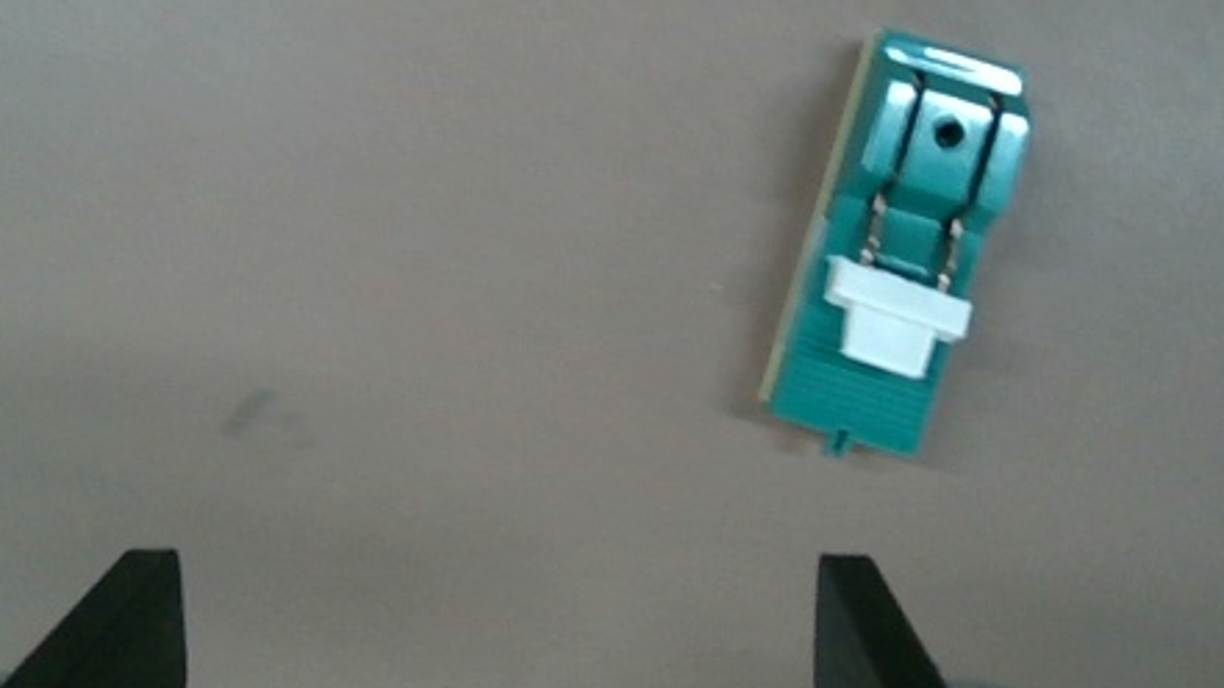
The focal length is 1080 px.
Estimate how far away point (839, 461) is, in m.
0.337
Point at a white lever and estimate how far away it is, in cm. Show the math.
Location: (895, 323)
Edges: (874, 364), (904, 280)
Size in pixels = √((904 - 874)² + (364 - 280)²) = 89 px
Actual size ≈ 2.4 cm
Depth = focal length · actual size / size in pixels = 1080 · 2.4 / 89 = 29.1 cm
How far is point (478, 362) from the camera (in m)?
0.345
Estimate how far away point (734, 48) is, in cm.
34.3
